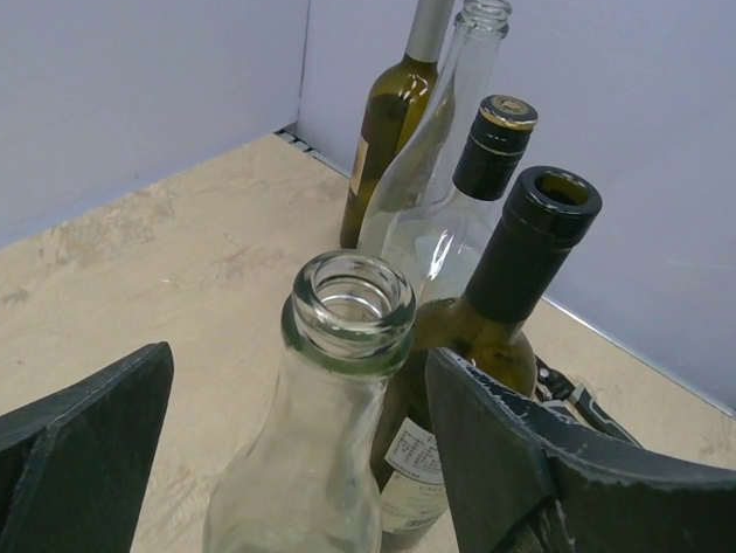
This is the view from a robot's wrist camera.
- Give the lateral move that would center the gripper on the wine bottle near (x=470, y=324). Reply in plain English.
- The TCP must translate sideways to align with the wine bottle near (x=470, y=324), by 0.070 m right.
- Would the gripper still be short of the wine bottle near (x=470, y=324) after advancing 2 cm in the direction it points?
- Yes.
